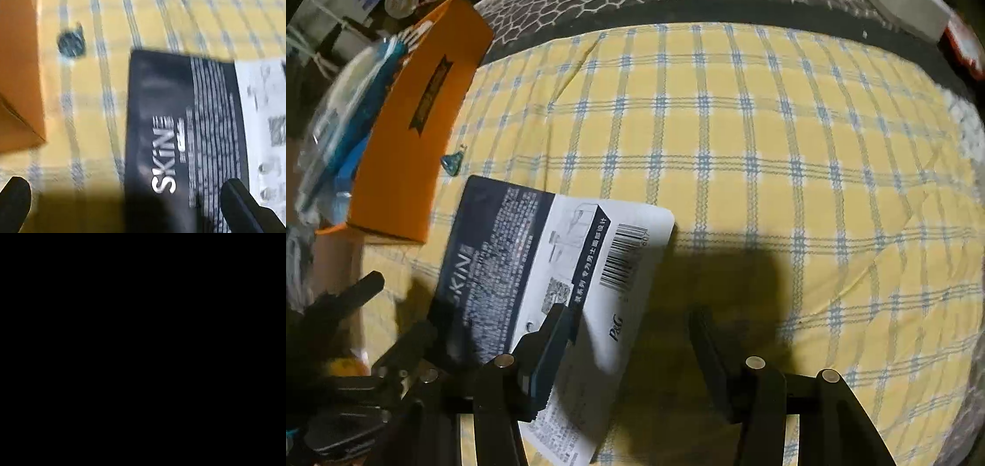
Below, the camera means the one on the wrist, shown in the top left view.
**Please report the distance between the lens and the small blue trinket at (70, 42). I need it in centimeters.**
18.9 centimeters.

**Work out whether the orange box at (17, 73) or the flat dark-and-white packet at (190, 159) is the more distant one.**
The flat dark-and-white packet.

